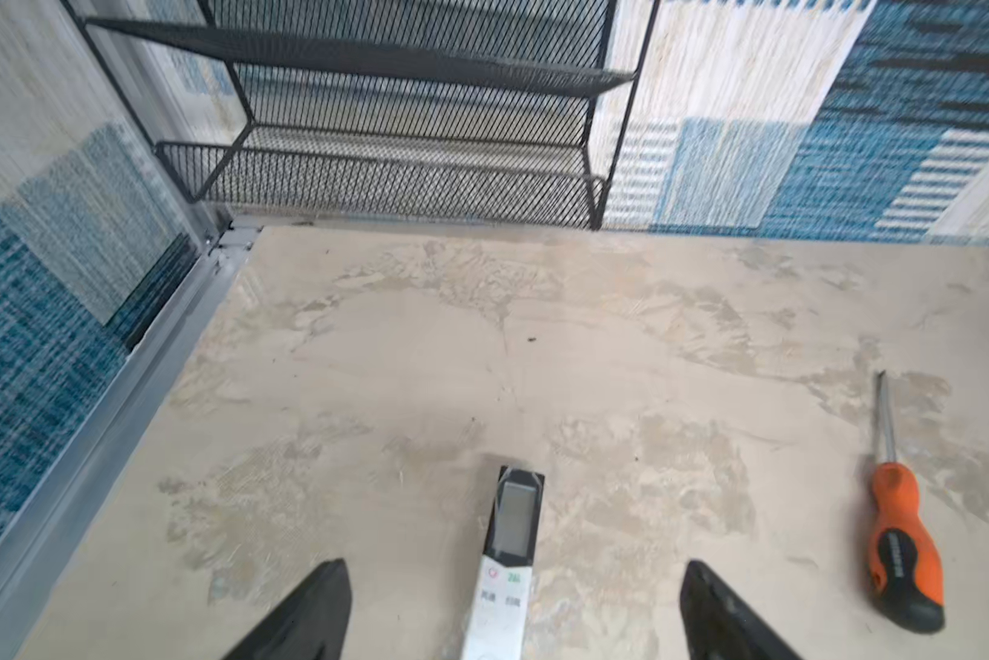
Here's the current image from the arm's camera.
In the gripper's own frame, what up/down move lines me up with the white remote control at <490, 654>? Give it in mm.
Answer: 128 mm down
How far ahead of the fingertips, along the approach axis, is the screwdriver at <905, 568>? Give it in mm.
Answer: roughly 89 mm
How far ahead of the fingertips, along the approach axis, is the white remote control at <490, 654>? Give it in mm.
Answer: roughly 55 mm
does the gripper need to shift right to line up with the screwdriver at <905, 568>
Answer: yes
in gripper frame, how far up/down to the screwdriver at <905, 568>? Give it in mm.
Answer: 118 mm down
